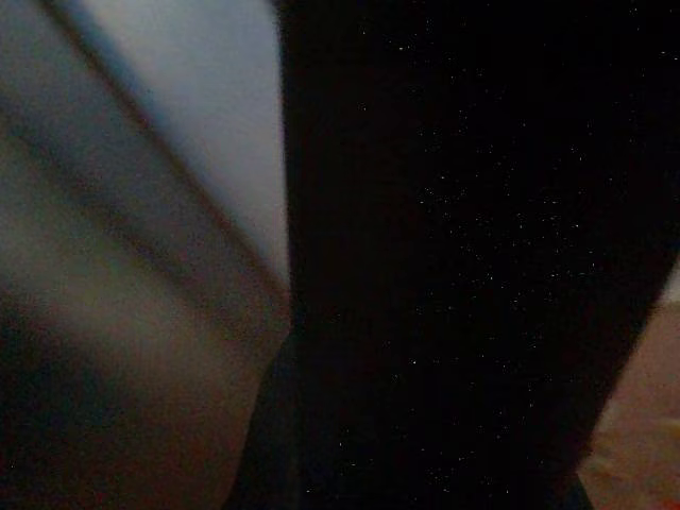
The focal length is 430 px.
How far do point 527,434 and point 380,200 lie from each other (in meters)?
0.06

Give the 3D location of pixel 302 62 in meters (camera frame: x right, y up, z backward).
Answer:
(-0.007, 0.039, -0.090)

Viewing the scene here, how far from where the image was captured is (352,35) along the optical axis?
0.284 feet

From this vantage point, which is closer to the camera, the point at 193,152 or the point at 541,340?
the point at 541,340

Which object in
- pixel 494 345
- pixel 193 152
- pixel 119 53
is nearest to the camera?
pixel 494 345

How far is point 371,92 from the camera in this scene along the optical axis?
0.294 feet

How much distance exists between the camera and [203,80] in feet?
2.15

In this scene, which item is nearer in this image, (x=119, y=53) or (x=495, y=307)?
(x=495, y=307)

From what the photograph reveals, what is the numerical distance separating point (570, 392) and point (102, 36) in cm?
76.2

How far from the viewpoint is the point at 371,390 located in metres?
0.07

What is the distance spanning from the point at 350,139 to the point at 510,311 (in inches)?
1.96

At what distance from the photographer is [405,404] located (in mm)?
66

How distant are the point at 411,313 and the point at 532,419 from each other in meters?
0.02

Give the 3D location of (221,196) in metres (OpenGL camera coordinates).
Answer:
(-0.217, 0.100, -0.808)

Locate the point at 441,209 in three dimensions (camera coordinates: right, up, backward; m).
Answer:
(0.023, 0.009, -0.095)

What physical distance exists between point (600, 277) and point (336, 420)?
0.166ft

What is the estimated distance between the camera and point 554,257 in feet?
0.25

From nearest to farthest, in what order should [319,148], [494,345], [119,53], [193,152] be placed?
[494,345]
[319,148]
[119,53]
[193,152]

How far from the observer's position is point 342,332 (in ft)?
0.21

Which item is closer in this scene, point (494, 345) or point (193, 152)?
point (494, 345)

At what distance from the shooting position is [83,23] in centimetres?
62.7

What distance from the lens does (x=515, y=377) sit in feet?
0.20
